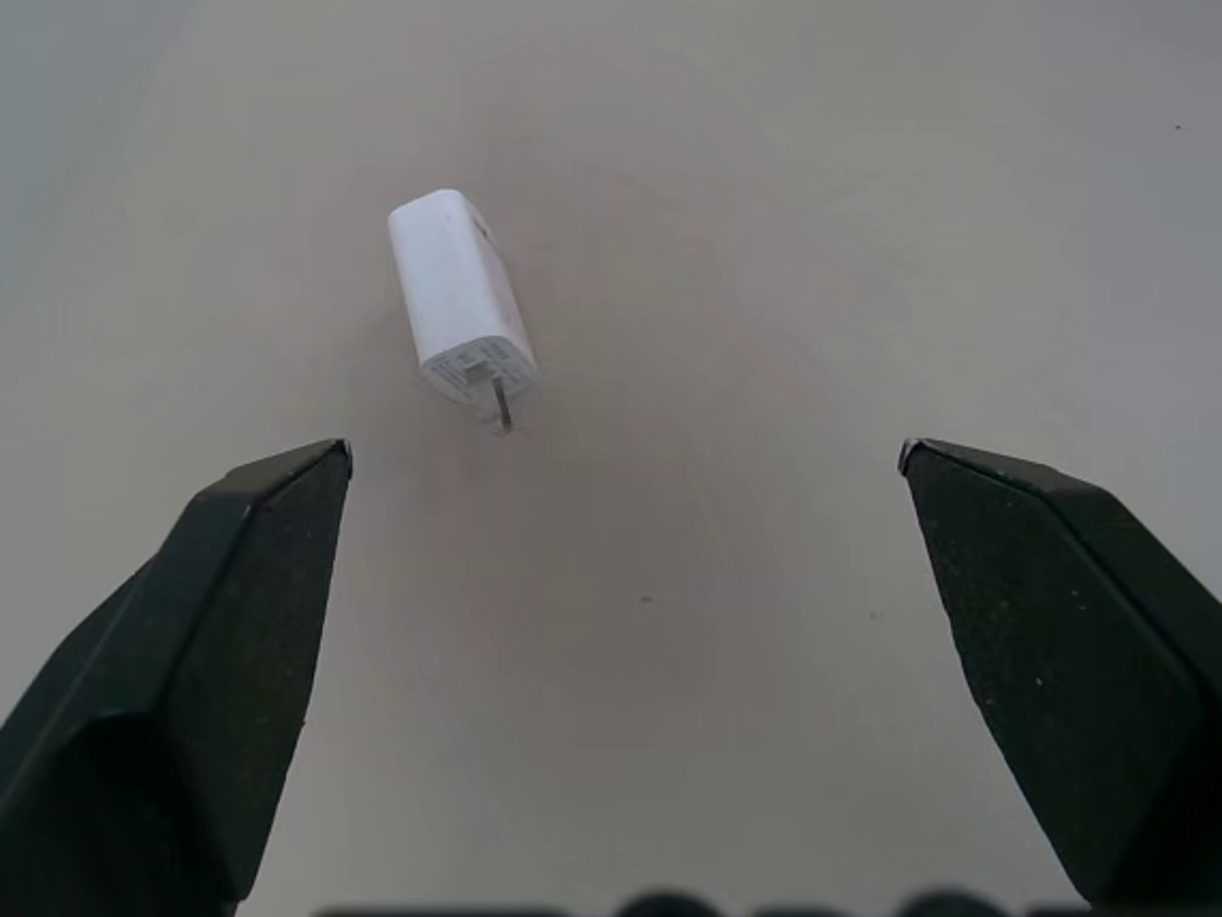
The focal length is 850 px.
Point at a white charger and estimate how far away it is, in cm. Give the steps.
Position in the image: (460, 308)
Opposite edges: (422, 197), (497, 420)
Apparent size = √((497 − 422)² + (420 − 197)²) = 235 px
True size ≈ 5.4 cm
Distance from the camera = focal length × true size / apparent size = 850 × 5.4 / 235 = 19.5 cm
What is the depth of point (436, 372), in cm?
18.3
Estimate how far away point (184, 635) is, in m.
0.06
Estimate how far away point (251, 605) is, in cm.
7.0
